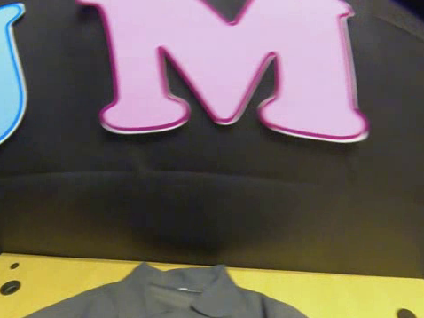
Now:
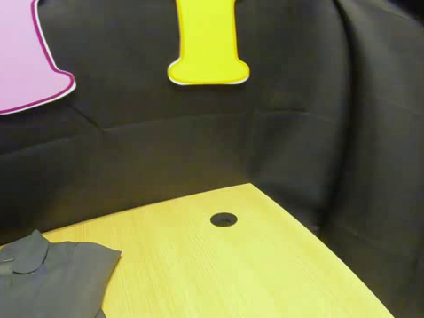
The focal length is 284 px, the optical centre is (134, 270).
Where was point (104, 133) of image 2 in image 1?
[355, 195]
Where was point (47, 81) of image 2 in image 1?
[340, 117]
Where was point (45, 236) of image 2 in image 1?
[230, 274]
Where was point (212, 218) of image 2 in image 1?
[397, 313]
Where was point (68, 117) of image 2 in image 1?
[335, 164]
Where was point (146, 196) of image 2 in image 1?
[346, 266]
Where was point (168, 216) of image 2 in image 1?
[360, 294]
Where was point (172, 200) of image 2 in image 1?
[362, 275]
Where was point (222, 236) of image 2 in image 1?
out of view
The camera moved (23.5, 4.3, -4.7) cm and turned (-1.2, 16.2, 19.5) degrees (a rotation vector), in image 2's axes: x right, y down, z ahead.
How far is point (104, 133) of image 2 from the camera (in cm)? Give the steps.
Same point in image 1: (355, 195)
Lens distortion: too large to triangulate
Depth by eye ≈ 45.7 cm
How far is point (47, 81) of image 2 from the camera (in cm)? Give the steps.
Same point in image 1: (340, 117)
Lens distortion: too large to triangulate
Depth by eye ≈ 34.1 cm
